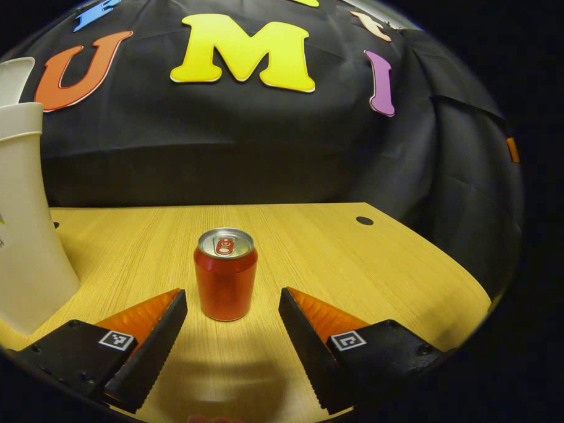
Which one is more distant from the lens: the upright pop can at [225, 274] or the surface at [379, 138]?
the surface at [379, 138]
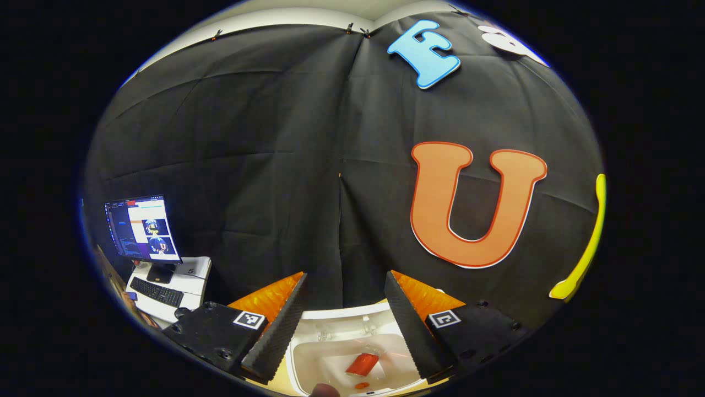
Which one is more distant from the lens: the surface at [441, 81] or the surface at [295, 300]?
the surface at [441, 81]
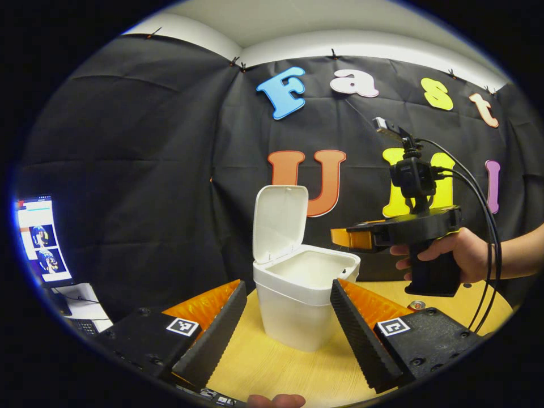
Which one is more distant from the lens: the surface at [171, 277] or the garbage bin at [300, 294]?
the surface at [171, 277]
